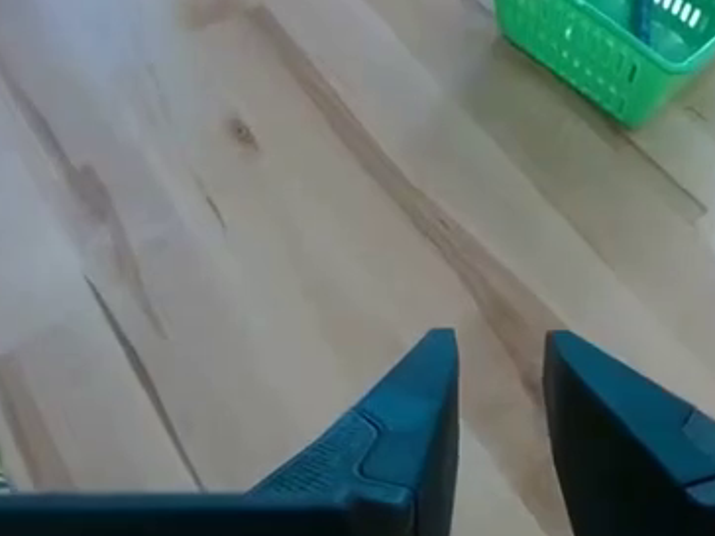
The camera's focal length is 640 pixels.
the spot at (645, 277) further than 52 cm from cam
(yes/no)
No
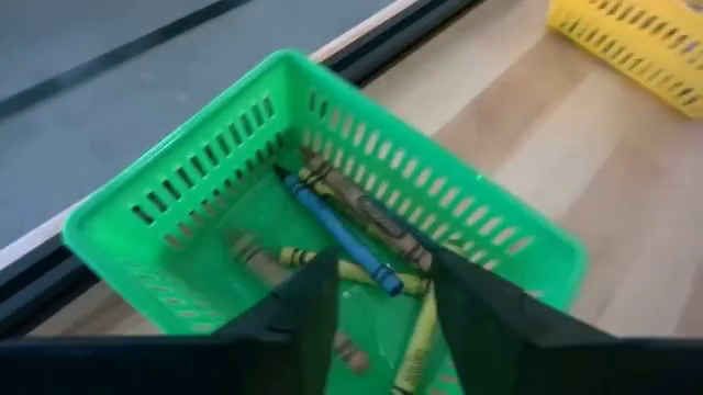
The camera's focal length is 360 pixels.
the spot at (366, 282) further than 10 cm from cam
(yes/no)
Yes
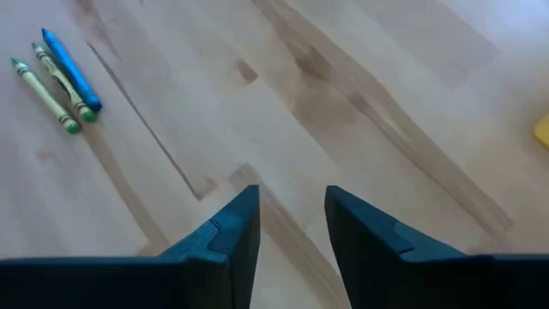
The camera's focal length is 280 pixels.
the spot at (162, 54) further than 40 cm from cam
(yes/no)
No
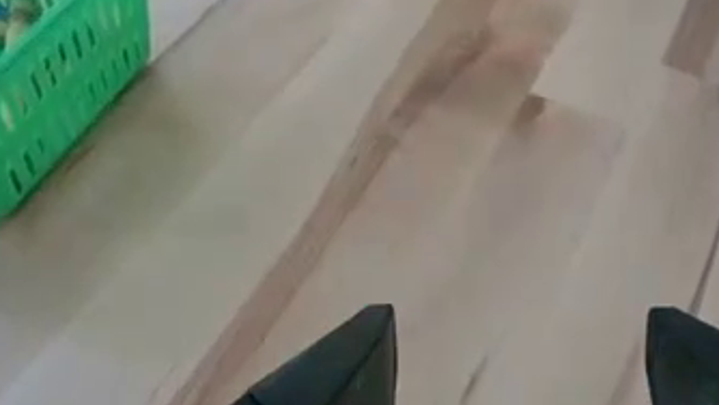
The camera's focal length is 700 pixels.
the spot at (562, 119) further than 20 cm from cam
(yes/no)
Yes
